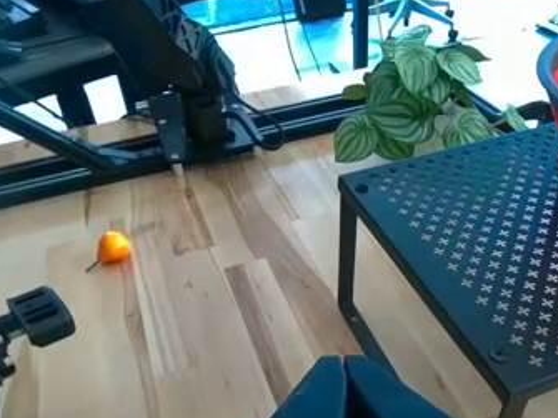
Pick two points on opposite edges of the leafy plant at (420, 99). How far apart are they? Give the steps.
True size ≈ 12.5 cm
Endpoints: (405, 33), (430, 138)
Size in pixels = √((430 − 405)² + (138 − 33)²) = 108 px
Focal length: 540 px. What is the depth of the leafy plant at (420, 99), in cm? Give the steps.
Depth = focal length × true size / size in pixels = 540 × 12.5 / 108 = 62.5 cm
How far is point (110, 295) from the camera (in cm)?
53.2
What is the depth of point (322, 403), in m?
0.081
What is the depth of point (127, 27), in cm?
56.3
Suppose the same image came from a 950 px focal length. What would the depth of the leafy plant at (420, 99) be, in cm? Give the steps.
Depth = focal length × true size / size in pixels = 950 × 12.5 / 108 = 110.0 cm
